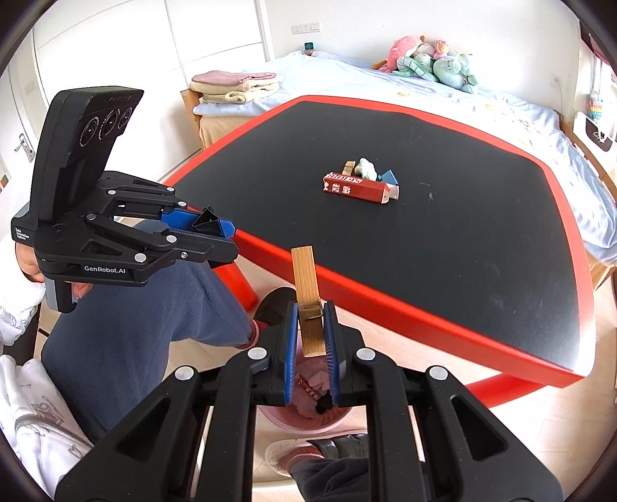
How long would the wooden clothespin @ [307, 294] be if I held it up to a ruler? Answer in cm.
It's 6.0 cm long.
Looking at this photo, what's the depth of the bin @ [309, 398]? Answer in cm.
Its depth is about 51.4 cm.
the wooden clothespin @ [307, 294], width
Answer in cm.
I'd put it at 1.2 cm.
